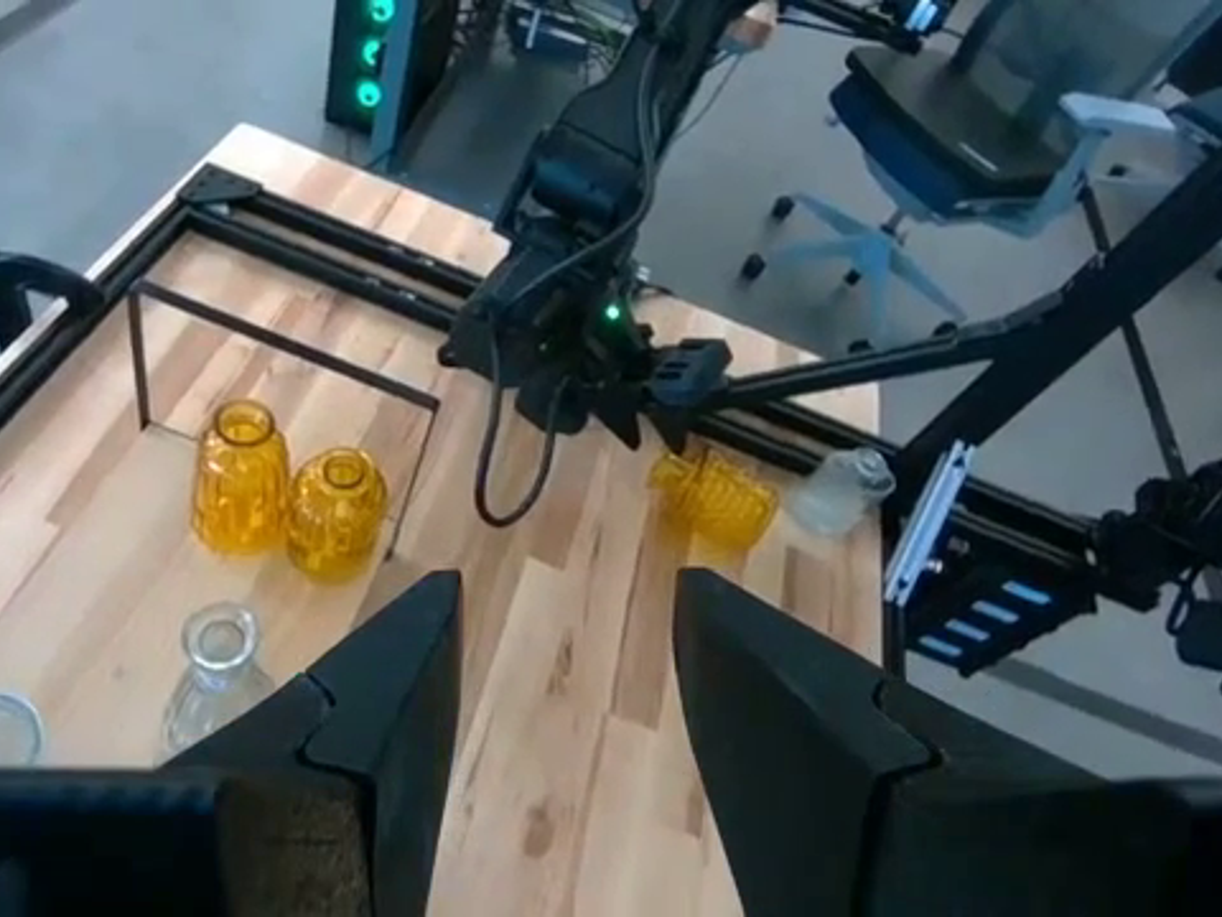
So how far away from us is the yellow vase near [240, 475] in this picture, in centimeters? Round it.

50 centimeters.

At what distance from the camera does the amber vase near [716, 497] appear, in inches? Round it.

28 inches.

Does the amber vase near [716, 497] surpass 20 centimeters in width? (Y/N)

N.

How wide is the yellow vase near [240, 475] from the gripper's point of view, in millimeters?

53 millimeters.

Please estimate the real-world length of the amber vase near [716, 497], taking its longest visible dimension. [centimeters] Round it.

11 centimeters.

